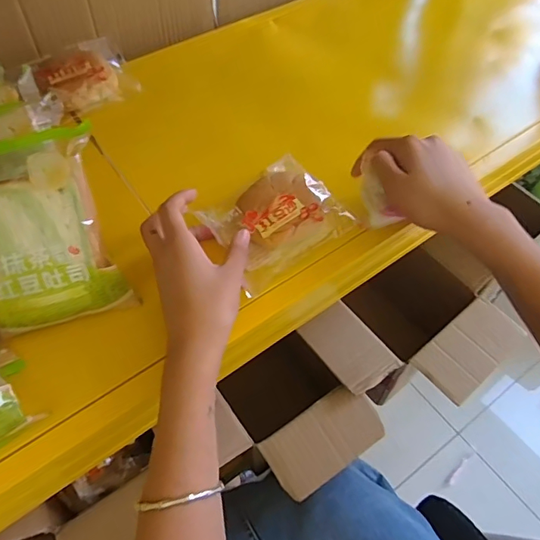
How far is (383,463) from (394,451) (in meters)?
0.037

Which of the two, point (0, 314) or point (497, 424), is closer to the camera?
point (0, 314)

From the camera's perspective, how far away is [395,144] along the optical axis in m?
0.396

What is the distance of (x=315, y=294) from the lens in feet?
1.469

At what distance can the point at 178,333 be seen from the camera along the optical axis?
330mm

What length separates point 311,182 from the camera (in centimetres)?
43.3

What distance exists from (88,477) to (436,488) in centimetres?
75.9

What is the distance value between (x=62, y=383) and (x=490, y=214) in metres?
0.356

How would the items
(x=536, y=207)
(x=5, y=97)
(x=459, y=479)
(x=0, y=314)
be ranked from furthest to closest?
(x=459, y=479) > (x=536, y=207) > (x=5, y=97) > (x=0, y=314)

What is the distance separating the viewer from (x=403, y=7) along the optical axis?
2.664 feet

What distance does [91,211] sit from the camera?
355 millimetres

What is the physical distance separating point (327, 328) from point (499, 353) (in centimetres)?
21.1

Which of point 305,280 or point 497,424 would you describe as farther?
point 497,424

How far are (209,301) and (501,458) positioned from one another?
0.940 meters

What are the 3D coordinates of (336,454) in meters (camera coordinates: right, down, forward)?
(0.076, 0.211, 0.537)

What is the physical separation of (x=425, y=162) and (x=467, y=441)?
2.822 ft

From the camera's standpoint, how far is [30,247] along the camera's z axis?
0.348m

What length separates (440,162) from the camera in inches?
14.90

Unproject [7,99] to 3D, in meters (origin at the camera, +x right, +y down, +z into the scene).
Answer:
(-0.227, -0.148, 0.408)

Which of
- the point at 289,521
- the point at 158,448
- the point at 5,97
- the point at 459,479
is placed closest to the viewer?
the point at 158,448

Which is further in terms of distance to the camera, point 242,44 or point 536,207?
point 536,207

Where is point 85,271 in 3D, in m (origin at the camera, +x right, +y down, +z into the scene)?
(-0.140, 0.001, 0.356)

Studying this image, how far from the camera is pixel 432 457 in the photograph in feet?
3.346
